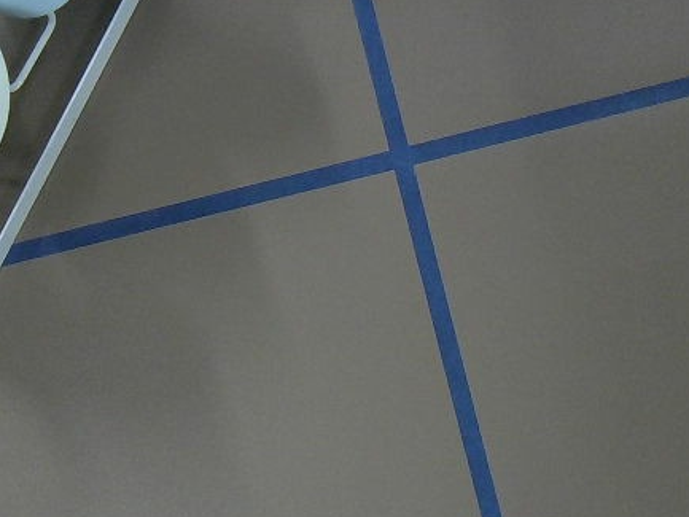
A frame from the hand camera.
| point (32,511) depth (from camera) | 38.7cm |
| point (578,263) depth value | 38.8cm |
| Euclidean distance point (578,263) to point (592,473) | 11.0cm |
| camera range to point (5,0) | 30.1cm |
| spatial distance point (64,226) to point (32,511) | 15.1cm |
